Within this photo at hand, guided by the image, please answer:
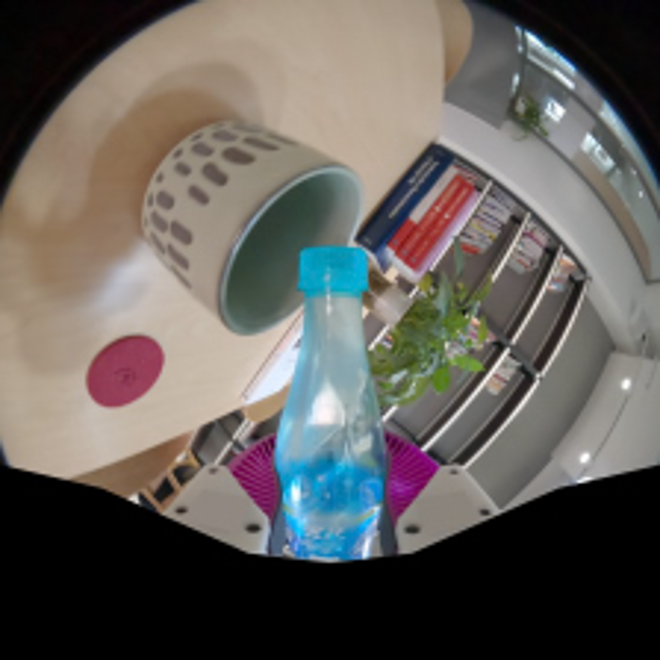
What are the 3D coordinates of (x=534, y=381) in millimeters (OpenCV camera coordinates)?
(1606, 414, 1511)

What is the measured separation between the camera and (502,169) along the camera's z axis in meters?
1.41

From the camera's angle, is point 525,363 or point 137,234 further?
point 525,363

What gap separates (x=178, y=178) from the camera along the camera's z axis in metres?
0.08

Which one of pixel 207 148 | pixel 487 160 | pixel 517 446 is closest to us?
pixel 207 148

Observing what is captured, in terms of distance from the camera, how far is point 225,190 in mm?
76

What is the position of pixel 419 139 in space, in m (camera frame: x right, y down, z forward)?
(0.143, -0.305, 0.311)

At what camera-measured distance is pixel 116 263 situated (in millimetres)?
110

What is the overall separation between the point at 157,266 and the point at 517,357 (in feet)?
7.17

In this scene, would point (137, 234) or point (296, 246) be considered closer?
point (137, 234)

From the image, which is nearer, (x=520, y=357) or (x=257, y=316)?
(x=257, y=316)

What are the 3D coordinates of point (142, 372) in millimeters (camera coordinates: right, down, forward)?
(-173, 40, 187)

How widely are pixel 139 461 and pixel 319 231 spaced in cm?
56.3

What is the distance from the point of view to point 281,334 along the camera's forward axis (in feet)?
1.42

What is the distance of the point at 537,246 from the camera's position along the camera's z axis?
150.8 cm

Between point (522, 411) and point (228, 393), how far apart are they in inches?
94.23

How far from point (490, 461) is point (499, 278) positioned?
1658 mm

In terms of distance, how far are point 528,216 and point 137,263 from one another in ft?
7.70

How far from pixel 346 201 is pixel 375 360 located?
537 millimetres

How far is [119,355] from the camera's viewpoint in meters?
0.15

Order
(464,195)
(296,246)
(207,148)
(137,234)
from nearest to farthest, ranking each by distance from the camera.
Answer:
(207,148)
(137,234)
(296,246)
(464,195)

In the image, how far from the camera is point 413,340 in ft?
1.76

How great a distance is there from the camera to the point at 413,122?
0.26 m
